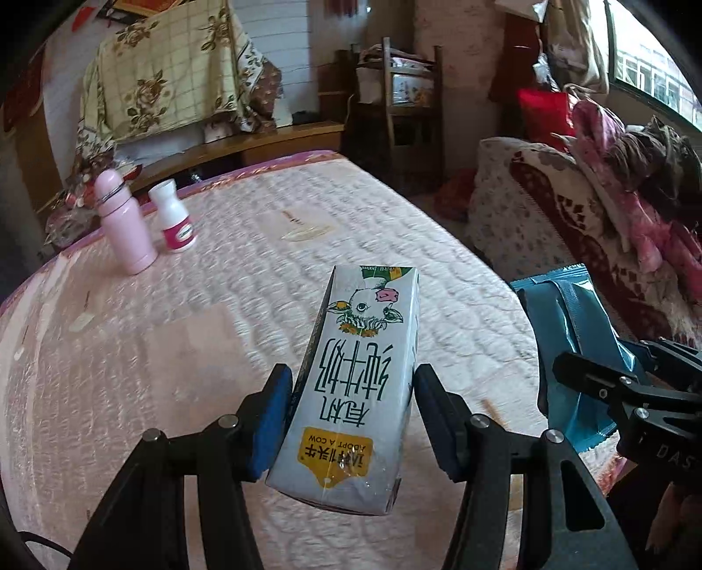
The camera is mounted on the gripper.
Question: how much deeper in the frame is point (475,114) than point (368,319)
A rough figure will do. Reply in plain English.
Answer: 106 cm behind.

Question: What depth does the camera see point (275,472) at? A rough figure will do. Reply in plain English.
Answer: Depth: 8 cm.

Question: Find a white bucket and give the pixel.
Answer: This image doesn't seem to have a white bucket in it.

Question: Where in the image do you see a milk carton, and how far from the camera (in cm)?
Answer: (356,395), 10 cm

